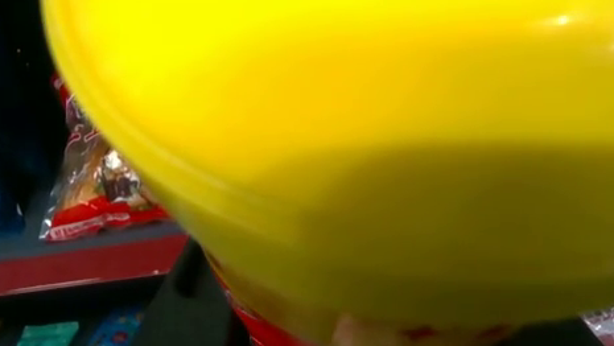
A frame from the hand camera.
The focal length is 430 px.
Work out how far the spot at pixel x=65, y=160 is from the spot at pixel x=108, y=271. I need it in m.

approx. 0.171 meters

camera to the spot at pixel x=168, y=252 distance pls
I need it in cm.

approx. 46.2 centimeters

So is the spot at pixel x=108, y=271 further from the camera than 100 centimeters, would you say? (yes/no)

no

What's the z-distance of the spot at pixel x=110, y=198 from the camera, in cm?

approx. 49.3 centimeters

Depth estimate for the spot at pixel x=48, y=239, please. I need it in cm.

approx. 52.4 centimeters

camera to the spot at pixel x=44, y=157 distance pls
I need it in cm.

approx. 70.6 centimeters

